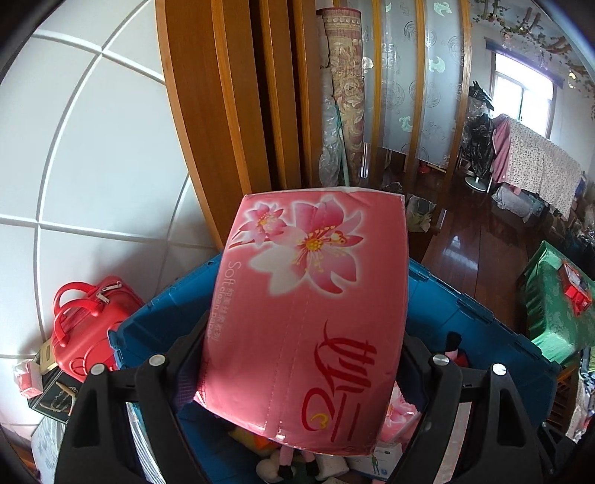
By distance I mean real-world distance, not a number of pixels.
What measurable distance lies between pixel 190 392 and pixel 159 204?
2.063 ft

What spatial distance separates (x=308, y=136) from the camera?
72.1 centimetres

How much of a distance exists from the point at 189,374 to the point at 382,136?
1309 mm

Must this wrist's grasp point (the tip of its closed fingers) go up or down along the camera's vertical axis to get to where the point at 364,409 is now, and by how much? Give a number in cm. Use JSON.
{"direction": "down", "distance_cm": 1.8}

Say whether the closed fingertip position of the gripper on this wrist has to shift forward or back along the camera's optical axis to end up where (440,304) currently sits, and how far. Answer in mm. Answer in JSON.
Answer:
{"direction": "forward", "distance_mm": 138}

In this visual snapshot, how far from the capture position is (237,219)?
11.3 cm

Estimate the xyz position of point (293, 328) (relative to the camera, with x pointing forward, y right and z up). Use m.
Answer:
(0.078, -0.001, -0.027)

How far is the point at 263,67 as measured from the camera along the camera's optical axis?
18.61 inches

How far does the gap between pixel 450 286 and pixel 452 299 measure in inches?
0.72

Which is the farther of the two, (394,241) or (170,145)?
(170,145)

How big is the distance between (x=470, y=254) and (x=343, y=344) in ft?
7.464

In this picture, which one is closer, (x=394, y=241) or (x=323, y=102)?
(x=394, y=241)

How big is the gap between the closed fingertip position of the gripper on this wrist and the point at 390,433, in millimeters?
232

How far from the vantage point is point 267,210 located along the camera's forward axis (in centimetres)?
10.9

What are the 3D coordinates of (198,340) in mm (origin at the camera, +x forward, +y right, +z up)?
(83, -41, -36)

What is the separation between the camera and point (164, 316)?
0.982 feet

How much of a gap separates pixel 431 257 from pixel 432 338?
166.1 cm

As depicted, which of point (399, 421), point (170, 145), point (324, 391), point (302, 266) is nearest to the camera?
point (324, 391)

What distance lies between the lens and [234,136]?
51.8 centimetres

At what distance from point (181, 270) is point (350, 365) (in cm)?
76.2

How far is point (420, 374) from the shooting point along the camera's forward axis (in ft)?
0.211

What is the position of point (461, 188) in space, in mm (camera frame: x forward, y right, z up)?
(2527, 2328, 901)

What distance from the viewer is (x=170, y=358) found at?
70 mm

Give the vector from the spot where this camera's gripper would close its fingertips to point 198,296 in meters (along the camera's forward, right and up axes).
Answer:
(0.199, -0.154, -0.035)

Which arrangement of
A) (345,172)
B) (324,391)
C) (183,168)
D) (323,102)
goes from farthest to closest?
1. (345,172)
2. (323,102)
3. (183,168)
4. (324,391)

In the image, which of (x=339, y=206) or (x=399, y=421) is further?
(x=399, y=421)

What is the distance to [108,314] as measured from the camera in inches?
13.60
